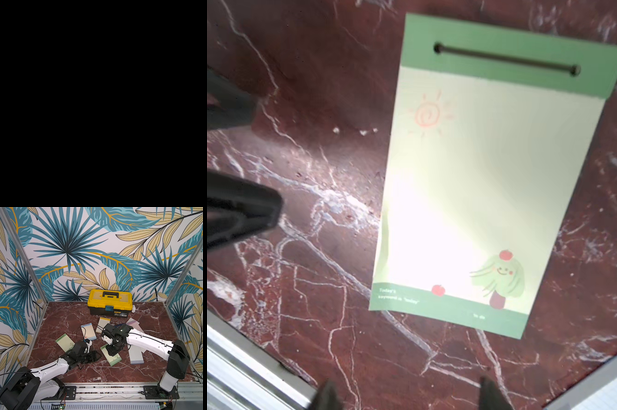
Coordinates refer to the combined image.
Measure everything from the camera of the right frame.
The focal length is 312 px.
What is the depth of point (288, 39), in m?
0.16
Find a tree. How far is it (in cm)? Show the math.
Location: (500, 278)
Edges: (486, 261), (515, 297)
Span in pixels = sqrt((515 - 486)^2 + (297 - 261)^2) = 46 px
Physical span ≈ 2.6 cm
Depth = focal length * physical span / span in pixels = 312 * 2.6 / 46 = 17.6 cm
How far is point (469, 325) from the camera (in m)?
0.19
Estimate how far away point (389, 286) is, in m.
0.18
